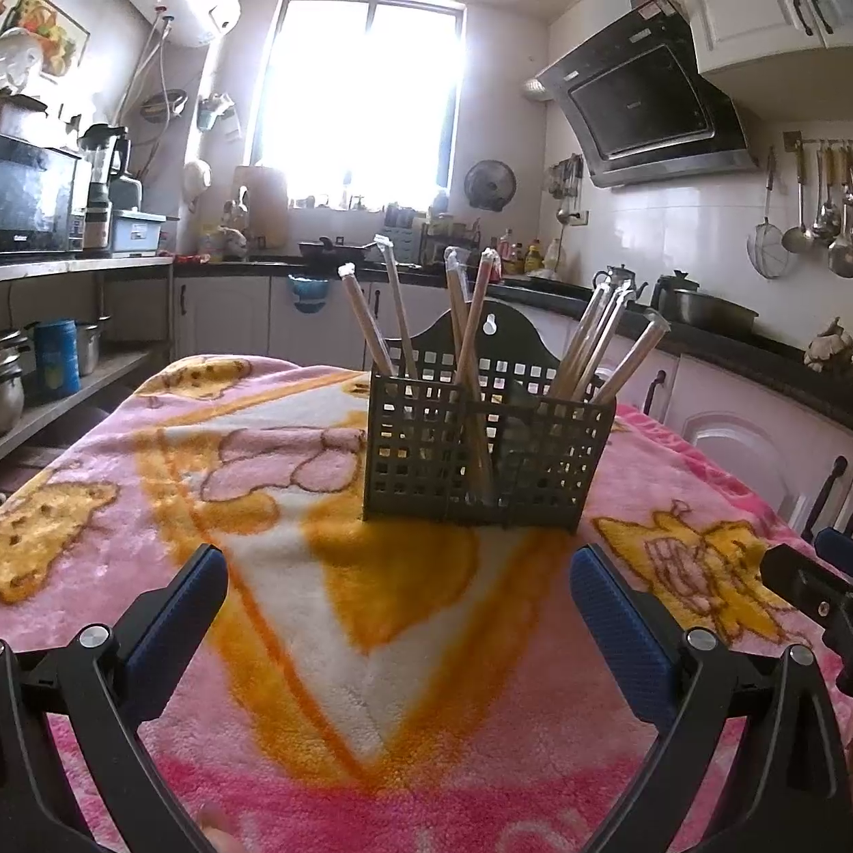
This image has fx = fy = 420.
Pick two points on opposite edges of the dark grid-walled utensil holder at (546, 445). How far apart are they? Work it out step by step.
Physical span: about 17.7 cm
Opposite edges: (485, 523), (497, 302)
Span in the image = sqrt((497 - 485)^2 + (523 - 302)^2) = 221 px
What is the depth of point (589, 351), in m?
0.313
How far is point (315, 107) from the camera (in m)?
1.821
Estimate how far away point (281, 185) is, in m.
1.874
